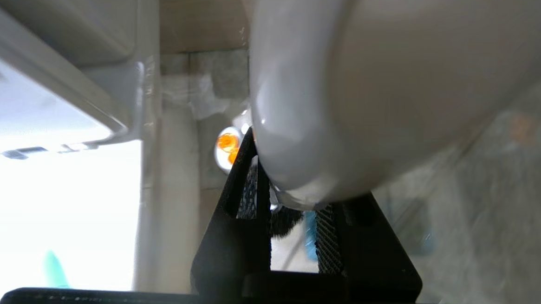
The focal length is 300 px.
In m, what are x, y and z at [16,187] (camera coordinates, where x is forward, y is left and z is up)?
(0.314, 0.275, -0.039)

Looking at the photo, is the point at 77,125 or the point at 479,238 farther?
the point at 479,238

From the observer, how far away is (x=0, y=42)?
172 mm

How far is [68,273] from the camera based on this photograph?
0.301m

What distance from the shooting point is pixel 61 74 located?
218mm

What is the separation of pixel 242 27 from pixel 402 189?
1.731ft

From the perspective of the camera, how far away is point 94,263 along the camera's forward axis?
0.987ft

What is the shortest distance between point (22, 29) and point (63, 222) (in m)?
0.202

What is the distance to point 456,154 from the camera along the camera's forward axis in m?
0.705

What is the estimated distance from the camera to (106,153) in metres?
0.316

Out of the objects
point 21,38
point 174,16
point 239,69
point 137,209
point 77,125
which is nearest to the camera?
point 21,38

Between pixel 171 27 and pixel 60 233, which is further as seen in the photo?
pixel 171 27

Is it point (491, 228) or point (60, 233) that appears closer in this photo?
point (60, 233)

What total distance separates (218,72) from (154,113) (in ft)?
1.527

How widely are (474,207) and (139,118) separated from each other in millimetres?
708

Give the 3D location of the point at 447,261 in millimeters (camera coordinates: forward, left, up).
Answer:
(648, -375, -234)

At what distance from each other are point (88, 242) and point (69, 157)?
0.094m

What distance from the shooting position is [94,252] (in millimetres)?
302

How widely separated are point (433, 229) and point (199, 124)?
0.598 meters

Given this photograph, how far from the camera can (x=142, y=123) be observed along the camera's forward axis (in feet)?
1.082

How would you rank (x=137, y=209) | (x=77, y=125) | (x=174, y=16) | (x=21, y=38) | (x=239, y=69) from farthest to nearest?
(x=239, y=69) → (x=174, y=16) → (x=137, y=209) → (x=77, y=125) → (x=21, y=38)

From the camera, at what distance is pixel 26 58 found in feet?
0.621

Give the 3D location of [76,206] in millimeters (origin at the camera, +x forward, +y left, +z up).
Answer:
(310, 205, -58)
